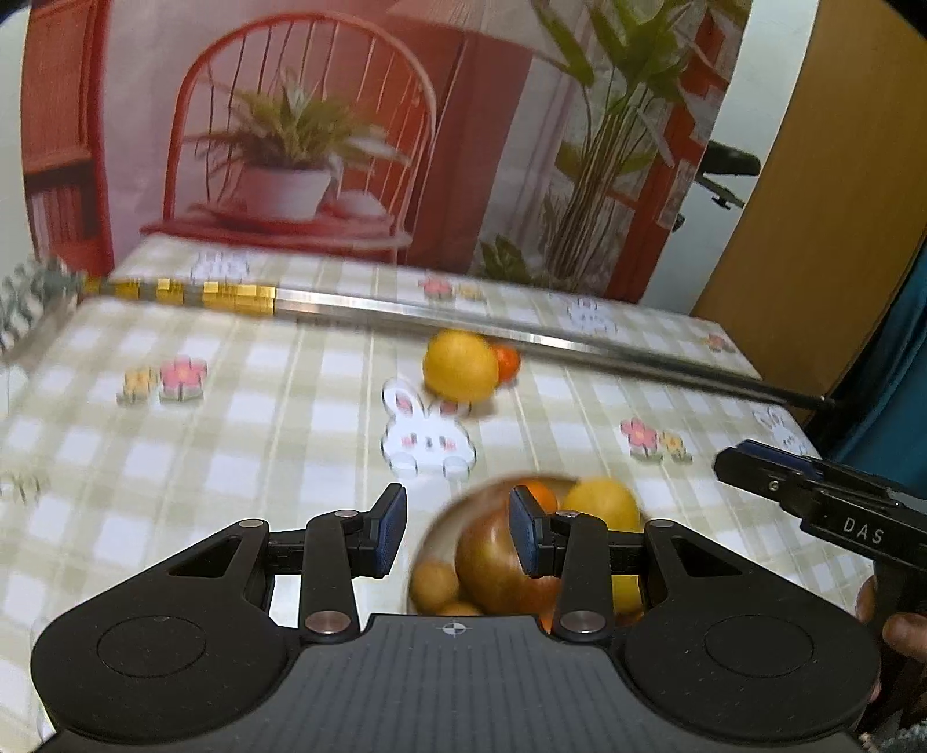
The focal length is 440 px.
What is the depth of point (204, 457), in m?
0.26
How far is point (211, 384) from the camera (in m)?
0.31
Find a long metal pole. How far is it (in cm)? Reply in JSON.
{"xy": [522, 332], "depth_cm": 42.0}
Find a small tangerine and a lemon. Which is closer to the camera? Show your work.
Small tangerine: pixel (507, 362), depth ≈ 38.5 cm
Lemon: pixel (461, 364), depth ≈ 33.4 cm
Comparison: 33.4 < 38.5
Answer: lemon
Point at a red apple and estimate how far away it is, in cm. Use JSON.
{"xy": [492, 565], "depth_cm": 20.2}
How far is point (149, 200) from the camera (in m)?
0.52
